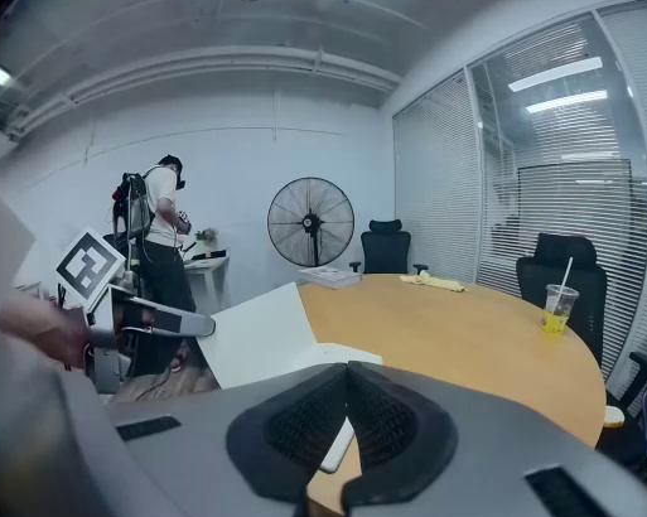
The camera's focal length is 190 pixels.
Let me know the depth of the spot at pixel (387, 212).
about 213.0 centimeters
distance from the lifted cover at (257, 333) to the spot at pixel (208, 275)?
about 152.8 centimeters
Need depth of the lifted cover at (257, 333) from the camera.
about 24.1 centimeters
